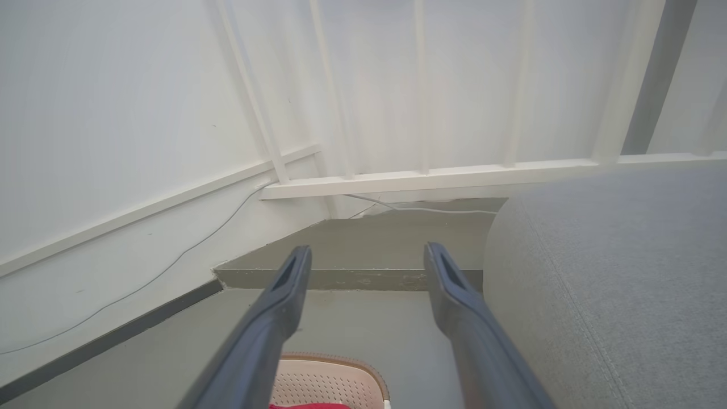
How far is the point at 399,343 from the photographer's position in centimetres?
59.7

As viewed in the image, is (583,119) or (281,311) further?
(583,119)

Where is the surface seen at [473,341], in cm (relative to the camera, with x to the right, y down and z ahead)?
(2.8, 3.5, 6.9)

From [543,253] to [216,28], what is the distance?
2.583 ft

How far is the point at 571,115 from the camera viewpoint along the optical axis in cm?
79.4

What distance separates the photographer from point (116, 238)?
2.145 ft

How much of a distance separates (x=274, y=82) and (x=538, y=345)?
781 millimetres

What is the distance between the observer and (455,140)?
90.8 cm

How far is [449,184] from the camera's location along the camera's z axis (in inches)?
27.47

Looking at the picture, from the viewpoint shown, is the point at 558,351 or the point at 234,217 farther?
the point at 234,217

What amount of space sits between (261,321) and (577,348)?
0.279 meters

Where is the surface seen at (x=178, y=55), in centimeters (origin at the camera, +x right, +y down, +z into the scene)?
(-41.3, -33.4, 60.9)

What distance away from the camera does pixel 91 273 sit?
2.121 feet

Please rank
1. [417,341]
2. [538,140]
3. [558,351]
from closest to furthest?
[558,351], [417,341], [538,140]

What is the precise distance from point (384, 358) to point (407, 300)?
15.9 centimetres

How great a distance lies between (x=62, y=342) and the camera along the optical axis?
2.148 feet

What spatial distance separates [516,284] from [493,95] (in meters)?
0.659

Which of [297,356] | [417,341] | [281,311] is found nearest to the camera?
[281,311]

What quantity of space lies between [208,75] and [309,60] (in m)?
0.267

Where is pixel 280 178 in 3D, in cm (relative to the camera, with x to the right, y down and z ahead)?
(-22.9, -7.4, 78.6)

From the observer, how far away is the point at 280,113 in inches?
30.63

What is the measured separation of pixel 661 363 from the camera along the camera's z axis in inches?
7.06
